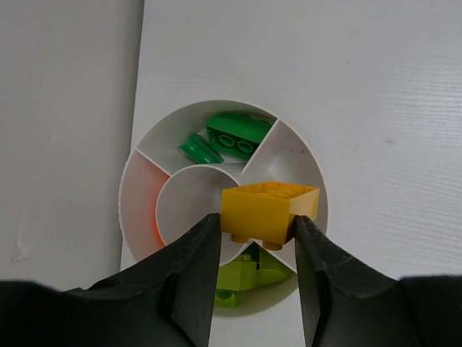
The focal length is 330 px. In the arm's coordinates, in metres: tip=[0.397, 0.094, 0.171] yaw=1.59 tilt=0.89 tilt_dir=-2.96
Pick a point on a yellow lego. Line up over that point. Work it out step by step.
Yellow lego: pixel (261, 211)
Going straight down, the gripper lands at: (256, 220)
Error right in the picture ≈ 0.002 m
Error up in the picture ≈ 0.004 m
Picture right, in the arm's axes = (cos(yaw), sin(yaw)) = (cos(1.59), sin(1.59)) = (-0.019, 1.000)
Picture up, in the arm's axes = (-sin(yaw), cos(yaw)) = (-1.000, -0.019)
Move = error right × picture right + error up × picture up = 0.002 × (-0.019, 1.000) + 0.004 × (-1.000, -0.019) = (-0.004, 0.002) m
Goal = tip + move = (0.397, 0.094) + (-0.004, 0.002) = (0.393, 0.096) m
Length of the move = √((-0.004)² + 0.002²) = 0.004 m
Lined up already (within 0.02 m)? 0.004 < 0.02, so yes
